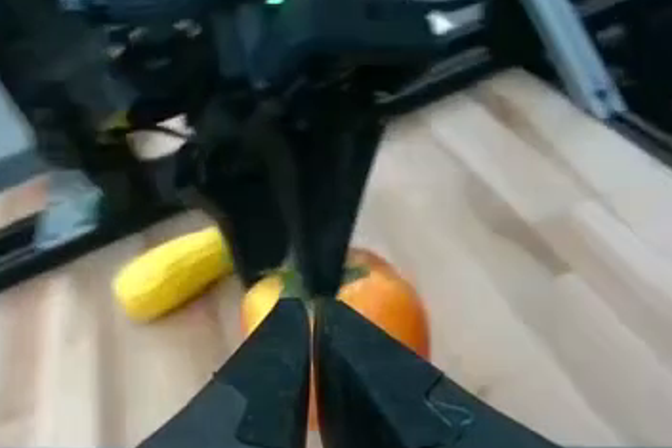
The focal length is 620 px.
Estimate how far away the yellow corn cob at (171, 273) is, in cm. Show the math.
Real span ~ 4.5 cm
Edge pixels: (158, 246), (186, 302)
Apparent span = sqrt((186 - 158)**2 + (302 - 246)**2) = 63 px
Distance = focal length * real span / apparent span = 620 * 4.5 / 63 = 44.3 cm
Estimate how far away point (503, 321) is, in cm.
35.5
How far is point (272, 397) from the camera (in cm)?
6.9
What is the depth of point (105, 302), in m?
0.49
